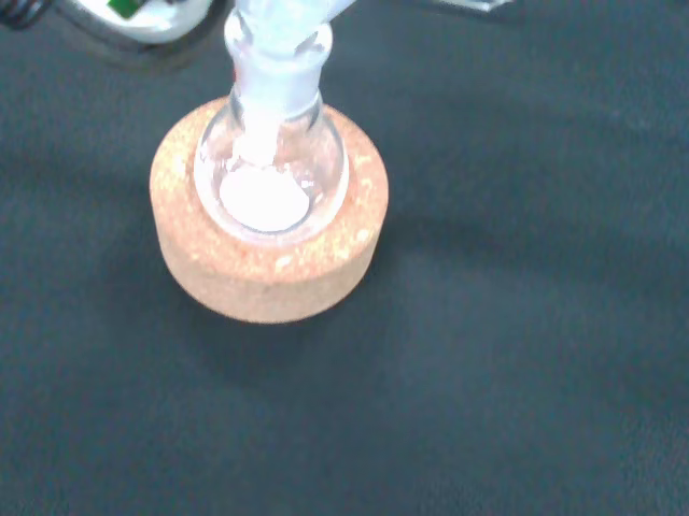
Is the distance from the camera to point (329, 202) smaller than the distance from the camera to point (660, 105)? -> yes
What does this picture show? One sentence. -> A view from above of a glass flask with something white inside, standing in a cork ring on a dark surface, with a translucent piece at its neck.
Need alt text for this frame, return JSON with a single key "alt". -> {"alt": "Glass flask holding white material, seated in a round cork ring on a dark surface"}
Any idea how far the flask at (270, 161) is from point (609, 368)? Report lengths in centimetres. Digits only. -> 13.8
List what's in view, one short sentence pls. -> A clear glass flask with white contents, a cork ring, something translucent at the flask's mouth, and a partly visible white item with a bit of green on a dark surface.
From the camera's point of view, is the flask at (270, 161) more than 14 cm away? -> yes
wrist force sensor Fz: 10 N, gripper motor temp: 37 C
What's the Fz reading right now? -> 10 N
